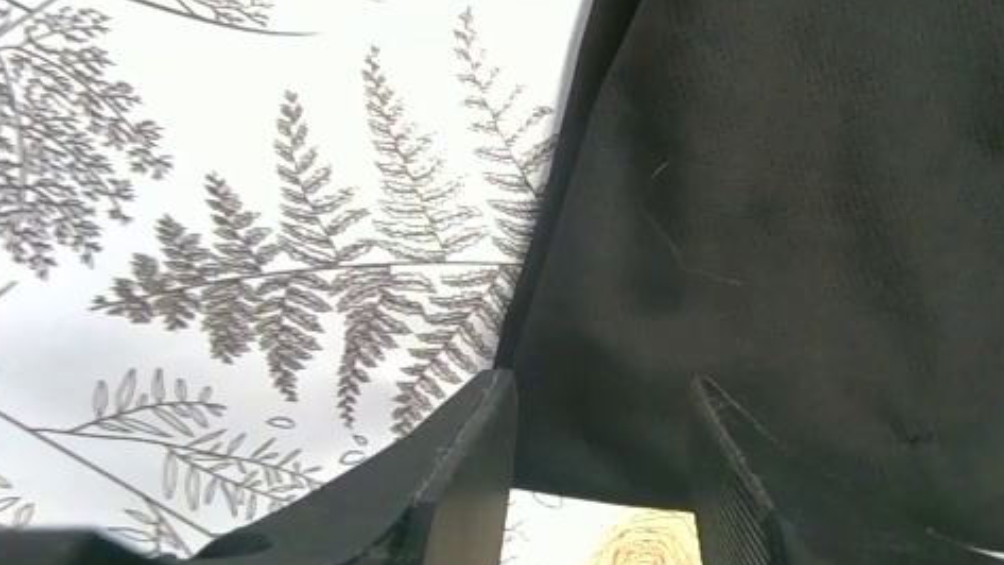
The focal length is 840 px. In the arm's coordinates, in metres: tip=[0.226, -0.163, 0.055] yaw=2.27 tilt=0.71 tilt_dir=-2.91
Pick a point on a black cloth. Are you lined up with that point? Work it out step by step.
Black cloth: at (926, 158)
Spot straight below the gripper: (544, 347)
Offset right in the image: about 0.081 m
Offset up in the image: about 0.039 m
Image right, in the arm's axes = (cos(yaw), sin(yaw)) = (cos(2.27), sin(2.27)) = (-0.644, 0.765)
Image up, in the arm's axes = (-sin(yaw), cos(yaw)) = (-0.765, -0.644)
Move = offset right * image right + offset up * image up = 0.081 * (-0.644, 0.765) + 0.039 * (-0.765, -0.644) = (-0.082, 0.037) m
Target = tip + move = (0.226, -0.163) + (-0.082, 0.037) = (0.144, -0.126) m
Length of the move = sqrt((-0.082)^2 + 0.037^2) = 0.090 m
Lined up (within 0.02 m)? 0.090 >= 0.02, so no
